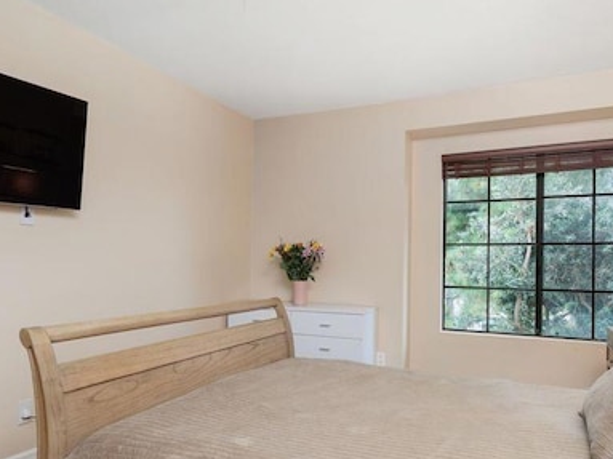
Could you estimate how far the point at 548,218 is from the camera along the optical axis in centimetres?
362

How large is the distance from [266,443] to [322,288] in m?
2.82

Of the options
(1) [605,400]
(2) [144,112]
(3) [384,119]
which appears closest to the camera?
(1) [605,400]

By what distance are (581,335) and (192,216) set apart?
3.05 meters

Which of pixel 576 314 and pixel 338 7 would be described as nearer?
pixel 338 7

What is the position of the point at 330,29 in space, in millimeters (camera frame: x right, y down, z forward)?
(137, -1109, 2751)

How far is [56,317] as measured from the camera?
2609 millimetres

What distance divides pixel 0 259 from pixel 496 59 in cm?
305

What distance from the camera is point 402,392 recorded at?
5.91 ft

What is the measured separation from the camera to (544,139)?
361cm

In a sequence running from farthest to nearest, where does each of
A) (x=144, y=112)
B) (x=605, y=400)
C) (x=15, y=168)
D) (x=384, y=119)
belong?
(x=384, y=119) → (x=144, y=112) → (x=15, y=168) → (x=605, y=400)

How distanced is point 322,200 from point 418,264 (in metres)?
0.98

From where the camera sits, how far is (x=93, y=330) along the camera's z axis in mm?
1431

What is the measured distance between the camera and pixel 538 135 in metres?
3.63

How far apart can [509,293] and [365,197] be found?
1.38 meters

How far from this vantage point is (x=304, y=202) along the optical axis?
4.17 metres

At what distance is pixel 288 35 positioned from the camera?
2837mm

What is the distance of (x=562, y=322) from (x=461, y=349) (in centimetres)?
77

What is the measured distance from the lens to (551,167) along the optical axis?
11.8 ft

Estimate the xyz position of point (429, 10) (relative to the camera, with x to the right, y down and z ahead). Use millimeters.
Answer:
(634, -1115, 2522)

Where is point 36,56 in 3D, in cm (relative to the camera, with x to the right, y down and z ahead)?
(-141, -89, 258)

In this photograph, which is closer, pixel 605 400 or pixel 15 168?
pixel 605 400
